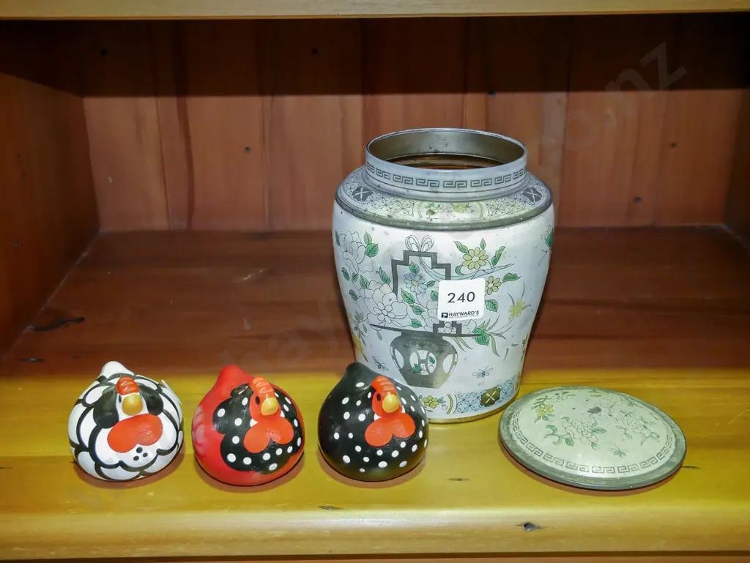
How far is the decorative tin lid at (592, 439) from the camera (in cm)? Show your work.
Edge pixels: (499, 424), (686, 452)
Physical span: about 11.8 cm
Span in the image = sqrt((686 - 499)^2 + (452 - 424)^2) = 189 px
Focal length: about 870 px
Distance from the camera = focal length * physical span / span in the image = 870 * 11.8 / 189 = 54.3 cm
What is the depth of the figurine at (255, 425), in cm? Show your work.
Edge pixels: (236, 365), (236, 485)
Physical span: about 7.1 cm
Span in the image = 485 - 365 = 120 px
Distance from the camera = focal length * physical span / span in the image = 870 * 7.1 / 120 = 51.5 cm
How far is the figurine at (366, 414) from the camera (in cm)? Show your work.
Edge pixels: (360, 362), (360, 481)
Physical span: about 7.1 cm
Span in the image = 481 - 362 = 119 px
Distance from the camera = focal length * physical span / span in the image = 870 * 7.1 / 119 = 51.9 cm
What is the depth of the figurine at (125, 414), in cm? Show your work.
Edge pixels: (117, 361), (117, 481)
Physical span: about 7.4 cm
Span in the image = 481 - 361 = 120 px
Distance from the camera = focal length * physical span / span in the image = 870 * 7.4 / 120 = 53.6 cm
